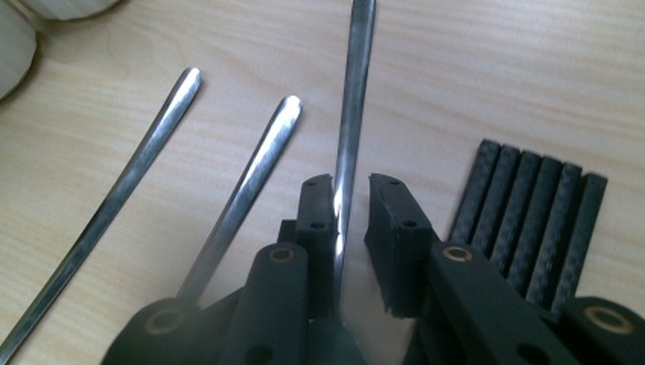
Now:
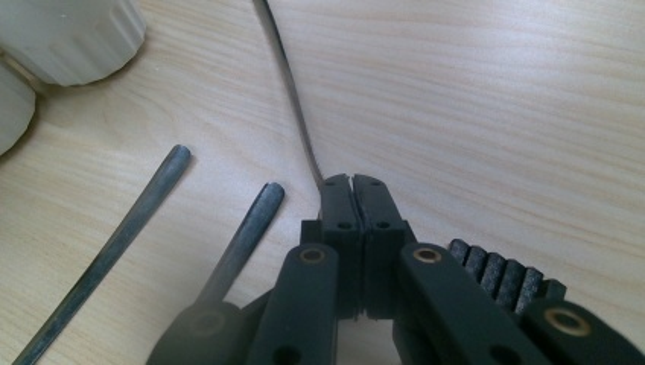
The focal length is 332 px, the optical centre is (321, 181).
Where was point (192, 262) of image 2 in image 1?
[213, 182]
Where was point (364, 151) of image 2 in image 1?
[383, 62]
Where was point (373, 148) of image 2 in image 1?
[392, 59]
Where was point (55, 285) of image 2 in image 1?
[77, 212]
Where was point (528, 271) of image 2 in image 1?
[565, 168]
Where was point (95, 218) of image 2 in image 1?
[109, 147]
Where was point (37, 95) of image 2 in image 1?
[37, 33]
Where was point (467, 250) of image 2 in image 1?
[498, 152]
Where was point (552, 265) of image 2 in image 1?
[591, 160]
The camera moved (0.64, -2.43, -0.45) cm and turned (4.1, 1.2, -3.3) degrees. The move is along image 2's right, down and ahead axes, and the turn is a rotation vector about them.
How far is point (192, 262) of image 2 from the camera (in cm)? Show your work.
Match in image 1: (213, 182)
Lens distortion: small
Without the rotation = (213, 182) rotated by (-4.1, -1.2, 3.3) degrees = (204, 199)
Shift in y = 199 - 262 = -63 px
Pixels from centre = 199 - 181 = 18 px
Depth = (focal length * move down - pixels from centre * move ahead) / shift = (332 * (-2.43) - 18 * (-0.45)) / (-63) = (-806.76 - (-8.1)) / (-63) = -798.66 / (-63) = 12.7 cm
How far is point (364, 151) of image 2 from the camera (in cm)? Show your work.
Match in image 1: (383, 62)
Lens distortion: small
Without the rotation = (383, 62) rotated by (-4.1, -1.2, 3.3) degrees = (380, 92)
Shift in y = 92 - 151 = -59 px
Pixels from centre = 92 - 181 = -89 px
Depth = (focal length * move down - pixels from centre * move ahead) / shift = (332 * (-2.43) - (-89) * (-0.45)) / (-59) = (-806.76 - 40.05) / (-59) = -846.81 / (-59) = 14.4 cm
